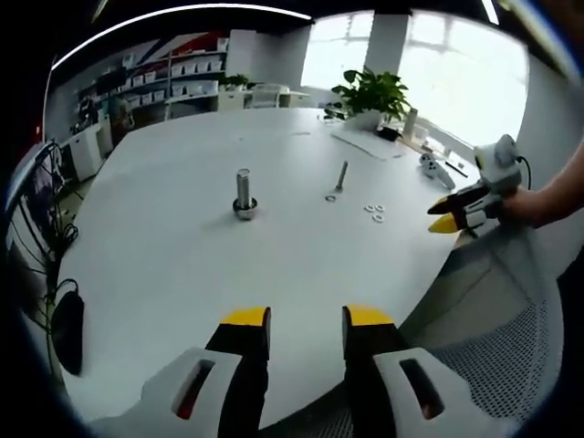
Let me know the depth of the spot at pixel (x=184, y=347).

The depth is 4.9 in.

What's the range from the camera to the spot at pixel (x=362, y=238)?

Estimated at 10.7 in.

What's the range from the camera to the spot at pixel (x=299, y=75)?

Somewhere near 134.9 in.

what is distance between the spot at pixel (x=184, y=347) and the spot at pixel (x=182, y=335)

Close to 0.5 in.

I'm wondering how far the spot at pixel (x=299, y=75) is from the spot at pixel (x=362, y=238).

Straight line: 180.4 in.

What's the distance to the spot at pixel (x=182, y=335) from the camera position?

It's about 5.2 in away.

Of the two, the spot at pixel (x=186, y=341) and the spot at pixel (x=379, y=102), which one is farther back?

My answer is the spot at pixel (x=379, y=102).

I want to know how far the spot at pixel (x=316, y=63) is from the camera.

Approximately 122.0 in.

